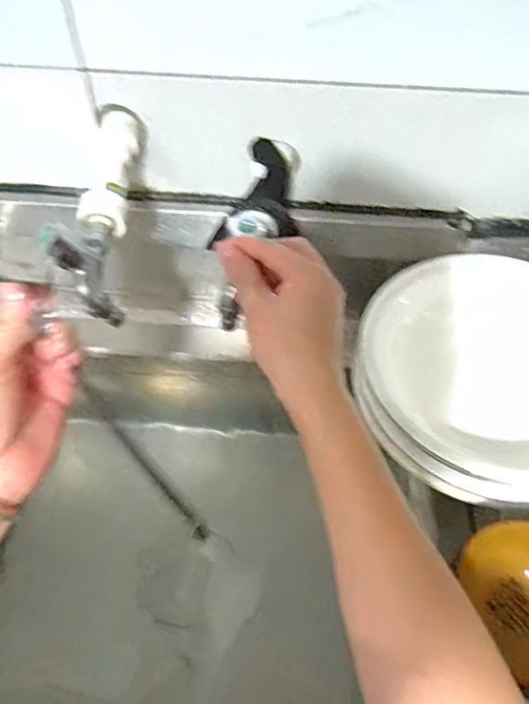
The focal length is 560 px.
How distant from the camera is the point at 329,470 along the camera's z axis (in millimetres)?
340

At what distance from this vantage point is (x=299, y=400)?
35.5cm

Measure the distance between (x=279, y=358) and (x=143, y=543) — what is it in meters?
0.403

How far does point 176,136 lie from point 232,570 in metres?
0.577

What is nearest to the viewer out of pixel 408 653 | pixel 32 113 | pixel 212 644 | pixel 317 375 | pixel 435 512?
pixel 408 653

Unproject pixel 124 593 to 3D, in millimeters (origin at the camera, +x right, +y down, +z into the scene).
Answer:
(-161, 278, 645)

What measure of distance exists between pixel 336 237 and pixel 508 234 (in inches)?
7.77

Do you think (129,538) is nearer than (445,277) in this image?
No

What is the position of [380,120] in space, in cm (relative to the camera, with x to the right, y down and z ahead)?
(16.0, -31.9, 77.4)

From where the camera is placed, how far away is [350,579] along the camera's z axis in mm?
324

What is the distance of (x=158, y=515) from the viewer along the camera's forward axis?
67.4cm

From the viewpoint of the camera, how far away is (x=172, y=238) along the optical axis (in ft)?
2.115

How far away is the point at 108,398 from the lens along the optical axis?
27.04 inches

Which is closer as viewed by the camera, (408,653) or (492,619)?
(408,653)

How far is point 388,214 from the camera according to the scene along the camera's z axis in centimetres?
63.5

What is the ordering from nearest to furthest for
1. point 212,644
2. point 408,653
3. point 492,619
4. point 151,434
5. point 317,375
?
point 408,653
point 317,375
point 492,619
point 212,644
point 151,434

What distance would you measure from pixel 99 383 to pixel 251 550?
0.270m

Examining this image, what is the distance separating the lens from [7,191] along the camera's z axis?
2.138 feet

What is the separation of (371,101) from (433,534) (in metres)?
0.557

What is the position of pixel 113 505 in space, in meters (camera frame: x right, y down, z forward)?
(-0.181, 0.183, 0.671)

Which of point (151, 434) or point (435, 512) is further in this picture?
point (151, 434)

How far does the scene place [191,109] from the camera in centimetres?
76.7

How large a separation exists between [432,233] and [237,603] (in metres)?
0.473
